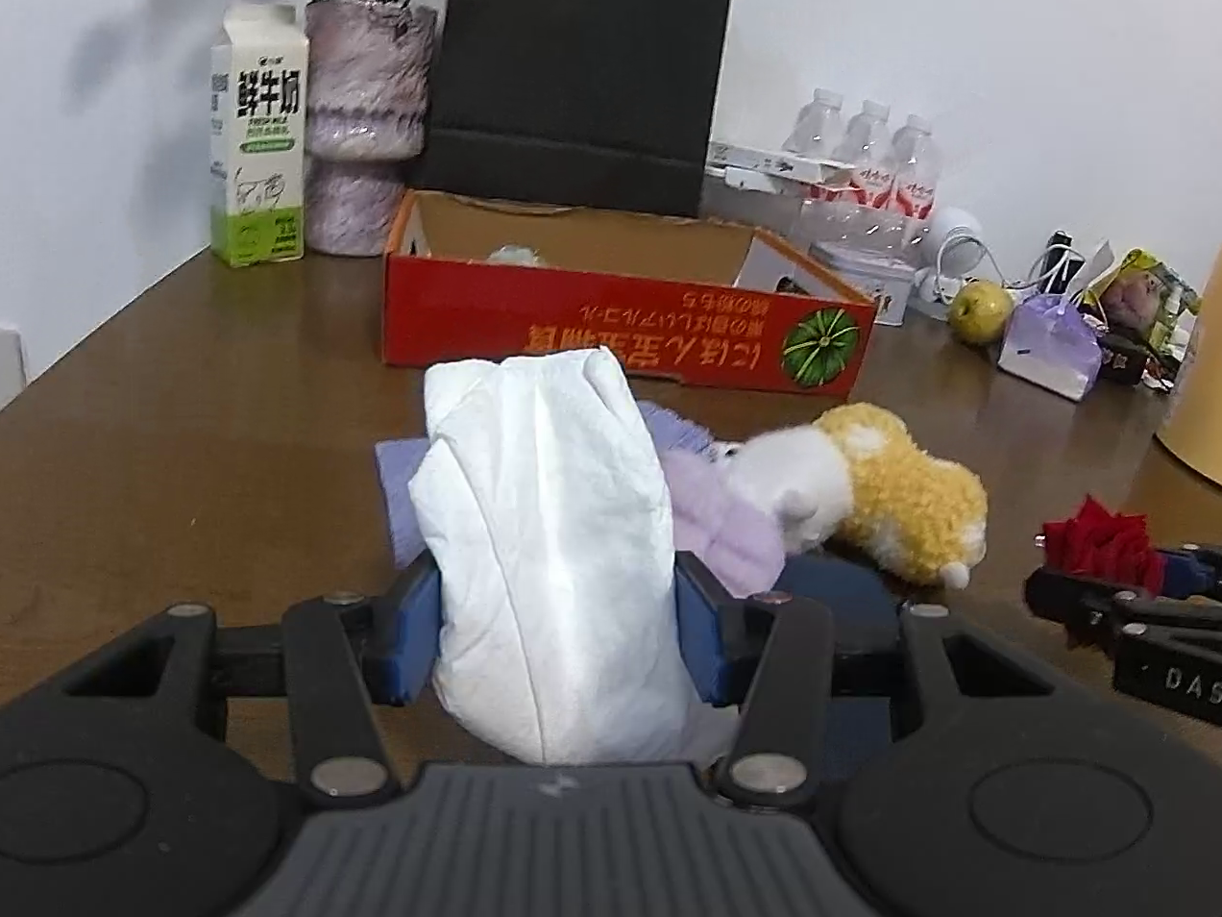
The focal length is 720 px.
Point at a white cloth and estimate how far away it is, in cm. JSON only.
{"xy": [540, 497], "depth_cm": 14.3}
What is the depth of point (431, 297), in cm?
40.9
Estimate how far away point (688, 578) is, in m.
0.133
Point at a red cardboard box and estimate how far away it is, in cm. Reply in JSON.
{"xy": [689, 302], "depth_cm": 43.0}
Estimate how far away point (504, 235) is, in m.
0.621
